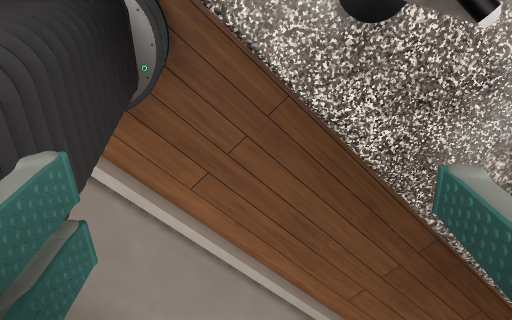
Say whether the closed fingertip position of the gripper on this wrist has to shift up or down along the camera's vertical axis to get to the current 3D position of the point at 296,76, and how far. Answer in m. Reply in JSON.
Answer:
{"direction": "up", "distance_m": 0.150}

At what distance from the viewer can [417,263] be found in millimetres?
2242

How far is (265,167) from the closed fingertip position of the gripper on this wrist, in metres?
1.688

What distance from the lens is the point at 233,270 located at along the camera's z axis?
204.3 centimetres

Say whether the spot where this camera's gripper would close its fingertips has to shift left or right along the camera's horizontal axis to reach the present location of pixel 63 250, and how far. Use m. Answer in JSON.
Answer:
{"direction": "left", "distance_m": 0.060}

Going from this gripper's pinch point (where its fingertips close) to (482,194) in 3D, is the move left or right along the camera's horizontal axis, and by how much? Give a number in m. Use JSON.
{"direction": "right", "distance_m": 0.063}

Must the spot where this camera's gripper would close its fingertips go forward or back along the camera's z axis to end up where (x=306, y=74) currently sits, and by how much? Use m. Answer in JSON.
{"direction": "forward", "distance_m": 0.493}

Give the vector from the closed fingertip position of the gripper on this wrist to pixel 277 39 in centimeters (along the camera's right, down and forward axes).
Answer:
(3.2, -20.0, 46.1)

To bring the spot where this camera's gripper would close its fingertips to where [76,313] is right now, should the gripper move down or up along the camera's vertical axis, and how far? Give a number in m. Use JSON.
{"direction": "down", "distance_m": 0.473}

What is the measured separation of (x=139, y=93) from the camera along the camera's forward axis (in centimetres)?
133.7

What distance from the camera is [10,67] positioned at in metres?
0.553

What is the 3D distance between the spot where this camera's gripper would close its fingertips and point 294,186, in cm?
177.1

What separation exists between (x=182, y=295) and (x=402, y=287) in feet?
4.637

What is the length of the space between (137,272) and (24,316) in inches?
60.63

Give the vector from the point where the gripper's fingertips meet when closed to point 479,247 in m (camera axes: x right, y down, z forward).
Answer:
(0.062, 0.011, -0.024)

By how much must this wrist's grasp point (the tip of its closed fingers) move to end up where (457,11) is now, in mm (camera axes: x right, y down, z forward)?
(184, -150, 220)

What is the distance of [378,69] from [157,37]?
0.847 metres

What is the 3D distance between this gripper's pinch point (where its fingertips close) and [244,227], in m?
1.890

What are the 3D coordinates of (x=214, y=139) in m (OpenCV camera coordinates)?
(-0.186, -0.092, 1.722)

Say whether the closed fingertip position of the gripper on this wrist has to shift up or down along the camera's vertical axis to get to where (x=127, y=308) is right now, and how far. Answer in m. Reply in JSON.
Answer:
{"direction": "down", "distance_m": 0.518}
